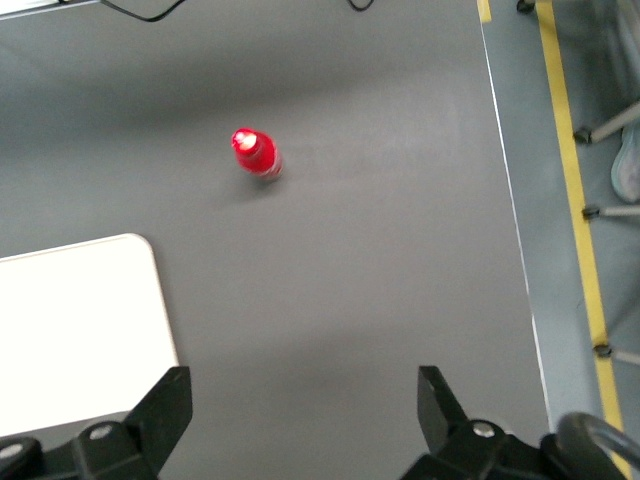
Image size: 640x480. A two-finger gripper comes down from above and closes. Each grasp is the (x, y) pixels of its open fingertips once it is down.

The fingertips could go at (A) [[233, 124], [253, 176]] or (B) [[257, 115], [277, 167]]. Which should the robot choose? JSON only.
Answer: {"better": "A", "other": "slips"}

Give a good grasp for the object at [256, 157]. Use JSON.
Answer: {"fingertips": [[239, 173], [269, 128]]}

